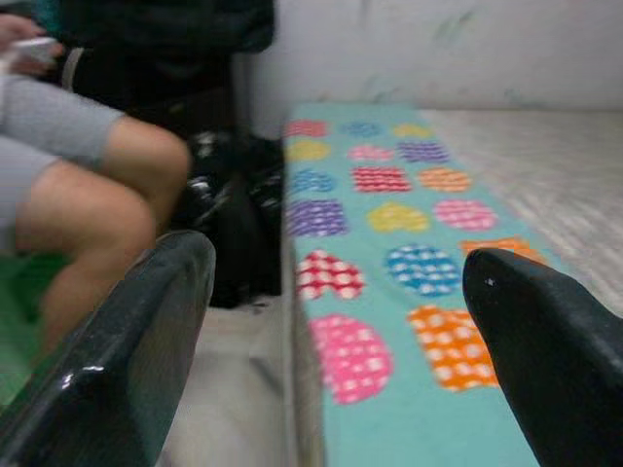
Query: So which is further, point (329, 310) or point (177, 279)?
Result: Point (329, 310), by depth.
Query: So which is further, point (48, 169) or point (550, 377)?
Result: Point (48, 169), by depth.
Query: So which is further, point (35, 154) or point (70, 99)?
Result: Point (70, 99), by depth.
Query: distance camera point (534, 306)
Result: Looks like 7.3 centimetres.
